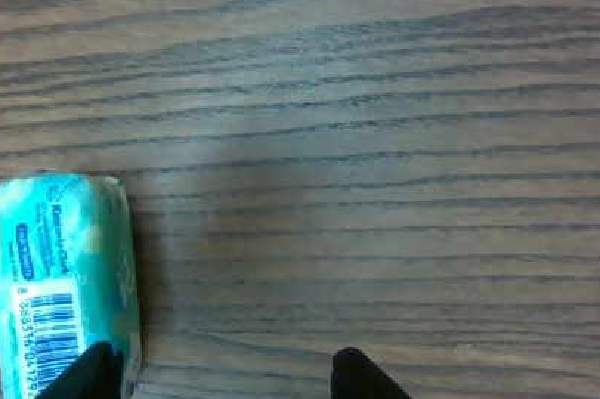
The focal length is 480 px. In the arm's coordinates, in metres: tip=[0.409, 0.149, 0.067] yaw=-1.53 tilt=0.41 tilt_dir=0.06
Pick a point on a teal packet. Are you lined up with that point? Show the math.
Teal packet: at (61, 228)
Spot straight below the gripper: (241, 288)
Error right in the picture ≈ -0.044 m
Error up in the picture ≈ 0.025 m
Picture right, in the arm's axes = (cos(yaw), sin(yaw)) = (cos(-1.53), sin(-1.53)) = (0.041, -0.999)
Picture up, in the arm's axes = (-sin(yaw), cos(yaw)) = (0.999, 0.041)
Move = error right × picture right + error up × picture up = -0.044 × (0.041, -0.999) + 0.025 × (0.999, 0.041) = (0.023, 0.045) m
Target = tip + move = (0.409, 0.149) + (0.023, 0.045) = (0.432, 0.194) m
Length of the move = √(0.023² + 0.045²) = 0.051 m
Lined up (within 0.02 m)? 0.051 ≥ 0.02, so no
